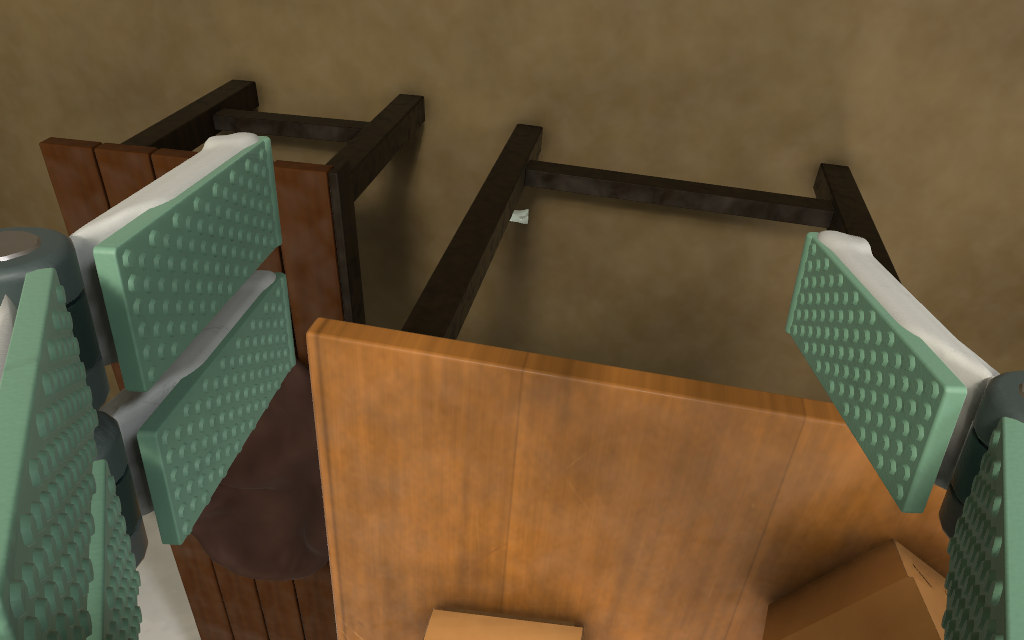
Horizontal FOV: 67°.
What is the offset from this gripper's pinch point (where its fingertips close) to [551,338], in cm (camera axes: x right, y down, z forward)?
(7.2, 4.2, 134.1)

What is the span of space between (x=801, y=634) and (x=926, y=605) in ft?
0.367

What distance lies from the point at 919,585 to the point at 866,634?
0.057 m

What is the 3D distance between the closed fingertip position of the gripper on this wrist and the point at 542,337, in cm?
134.6

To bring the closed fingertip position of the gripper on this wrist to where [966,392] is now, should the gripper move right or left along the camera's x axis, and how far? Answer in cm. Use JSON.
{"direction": "right", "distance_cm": 6.6}

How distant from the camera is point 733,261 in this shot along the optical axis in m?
1.353

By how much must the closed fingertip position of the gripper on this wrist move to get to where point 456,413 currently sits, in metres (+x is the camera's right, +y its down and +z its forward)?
(-0.053, 0.086, 0.486)

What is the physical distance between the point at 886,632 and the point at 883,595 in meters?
0.028

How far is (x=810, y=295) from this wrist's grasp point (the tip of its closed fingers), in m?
0.063

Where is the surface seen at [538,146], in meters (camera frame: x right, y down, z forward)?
(0.044, -0.285, 1.265)

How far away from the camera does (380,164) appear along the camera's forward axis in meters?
1.125

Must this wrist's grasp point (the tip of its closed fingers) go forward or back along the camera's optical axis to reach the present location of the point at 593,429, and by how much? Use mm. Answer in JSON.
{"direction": "forward", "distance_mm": 466}

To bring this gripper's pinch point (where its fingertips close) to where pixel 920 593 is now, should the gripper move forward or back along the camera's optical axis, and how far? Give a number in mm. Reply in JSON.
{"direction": "forward", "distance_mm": 408}

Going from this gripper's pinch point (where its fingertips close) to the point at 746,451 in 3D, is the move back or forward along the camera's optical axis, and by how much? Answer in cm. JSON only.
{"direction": "forward", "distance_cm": 44.8}

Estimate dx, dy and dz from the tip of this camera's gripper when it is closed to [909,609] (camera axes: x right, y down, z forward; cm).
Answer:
(29.7, 22.6, 40.9)

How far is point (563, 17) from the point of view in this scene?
1.187 metres

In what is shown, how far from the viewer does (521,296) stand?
1.477 m

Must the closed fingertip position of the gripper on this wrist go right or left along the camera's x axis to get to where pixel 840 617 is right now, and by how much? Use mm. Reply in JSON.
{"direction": "right", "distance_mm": 263}

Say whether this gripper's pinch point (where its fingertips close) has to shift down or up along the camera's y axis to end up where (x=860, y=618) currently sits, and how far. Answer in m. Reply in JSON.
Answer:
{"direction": "down", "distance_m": 0.244}

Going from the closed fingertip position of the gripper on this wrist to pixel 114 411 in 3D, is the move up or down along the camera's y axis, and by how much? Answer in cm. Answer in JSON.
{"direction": "down", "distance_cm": 2.3}
